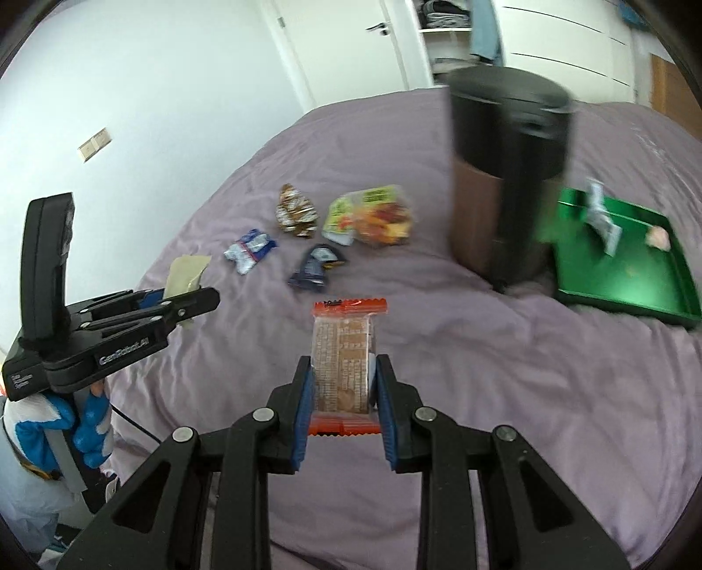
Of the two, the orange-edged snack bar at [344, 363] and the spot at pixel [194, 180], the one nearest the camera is the orange-edged snack bar at [344, 363].
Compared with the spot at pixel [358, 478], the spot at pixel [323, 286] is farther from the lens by 133 mm.
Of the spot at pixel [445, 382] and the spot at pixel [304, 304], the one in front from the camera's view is the spot at pixel [445, 382].
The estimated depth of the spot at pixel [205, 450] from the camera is 63 mm.
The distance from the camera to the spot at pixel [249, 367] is 289 mm.
